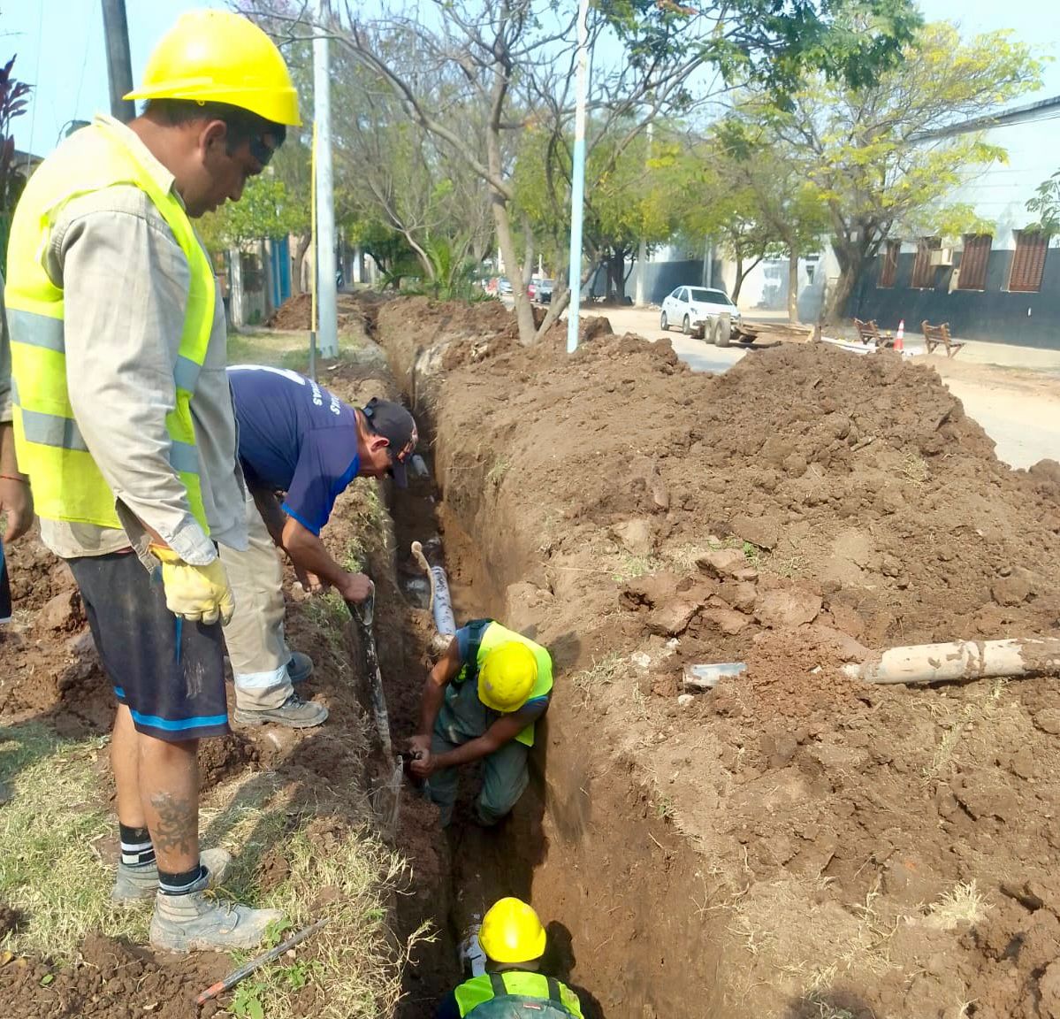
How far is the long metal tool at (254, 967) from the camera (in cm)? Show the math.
Edges: (196, 1003), (328, 919)
True size across the line of sight ≈ 41.7 cm
Size in pixels = sqrt((328 - 196)^2 + (1003 - 919)^2) = 156 px
Focal length ≈ 820 px
Distance from the camera = focal length * true size / size in pixels = 820 * 41.7 / 156 = 219.2 cm
